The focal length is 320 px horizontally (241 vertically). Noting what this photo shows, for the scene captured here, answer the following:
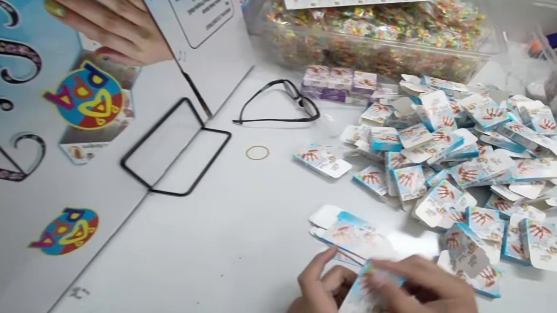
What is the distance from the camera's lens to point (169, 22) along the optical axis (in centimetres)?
40.9

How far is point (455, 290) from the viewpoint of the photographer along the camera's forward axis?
236mm

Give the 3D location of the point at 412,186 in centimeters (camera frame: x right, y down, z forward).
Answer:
(17.8, 5.3, 39.0)

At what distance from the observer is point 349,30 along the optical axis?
0.54m

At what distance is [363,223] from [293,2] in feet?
1.60

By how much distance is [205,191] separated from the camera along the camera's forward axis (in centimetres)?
46.5

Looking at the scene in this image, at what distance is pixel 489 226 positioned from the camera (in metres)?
0.34

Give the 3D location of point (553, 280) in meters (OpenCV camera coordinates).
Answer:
(0.342, 0.211, 0.316)

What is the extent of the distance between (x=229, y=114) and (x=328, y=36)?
0.799 ft

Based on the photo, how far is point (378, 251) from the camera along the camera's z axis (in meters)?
0.37

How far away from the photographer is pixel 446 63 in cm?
51.9

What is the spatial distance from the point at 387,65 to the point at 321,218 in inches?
15.66

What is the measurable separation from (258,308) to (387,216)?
0.673 feet

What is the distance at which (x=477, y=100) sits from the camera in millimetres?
408

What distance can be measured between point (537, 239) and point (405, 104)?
30.5cm

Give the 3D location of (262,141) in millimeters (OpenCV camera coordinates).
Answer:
(-18, -31, 518)

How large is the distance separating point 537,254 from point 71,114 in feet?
1.71

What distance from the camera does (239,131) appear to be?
0.54 metres
